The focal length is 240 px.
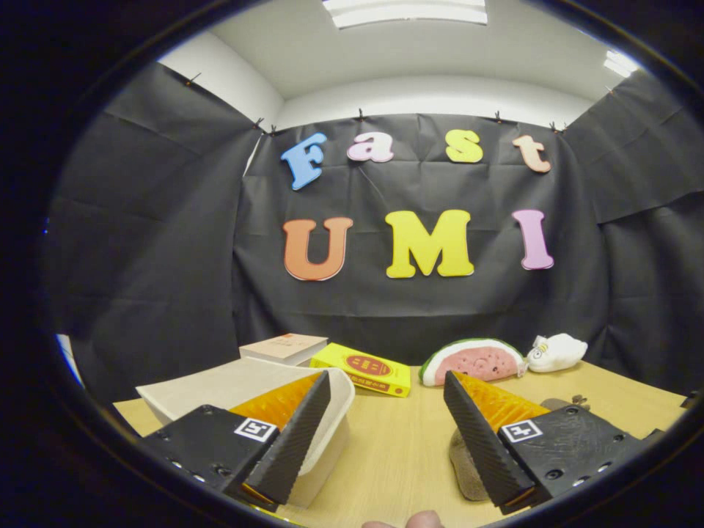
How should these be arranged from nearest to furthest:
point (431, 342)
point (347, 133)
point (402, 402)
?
point (402, 402)
point (431, 342)
point (347, 133)

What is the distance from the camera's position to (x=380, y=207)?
980mm

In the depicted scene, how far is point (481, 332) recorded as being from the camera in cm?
79.6

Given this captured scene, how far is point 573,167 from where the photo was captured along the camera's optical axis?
0.71m

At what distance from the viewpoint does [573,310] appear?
0.66 metres

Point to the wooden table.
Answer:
(390,447)

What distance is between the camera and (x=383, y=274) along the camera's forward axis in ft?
3.07

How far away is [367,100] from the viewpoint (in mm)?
1161

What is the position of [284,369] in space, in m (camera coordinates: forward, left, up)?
(0.338, 0.117, -0.192)

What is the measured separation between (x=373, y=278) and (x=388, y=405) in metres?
0.58

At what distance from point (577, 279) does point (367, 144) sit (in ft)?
4.10

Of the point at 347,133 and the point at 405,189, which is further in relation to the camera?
the point at 347,133

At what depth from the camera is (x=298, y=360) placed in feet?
1.89

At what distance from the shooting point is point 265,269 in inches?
40.62

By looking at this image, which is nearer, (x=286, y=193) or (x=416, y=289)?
(x=416, y=289)

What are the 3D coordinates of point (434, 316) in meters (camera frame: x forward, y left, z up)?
(0.850, -0.312, -0.234)

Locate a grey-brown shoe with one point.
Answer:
(466, 469)

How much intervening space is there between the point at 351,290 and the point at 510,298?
0.66m

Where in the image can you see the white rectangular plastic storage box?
(229, 389)

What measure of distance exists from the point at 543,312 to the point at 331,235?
3.310 ft
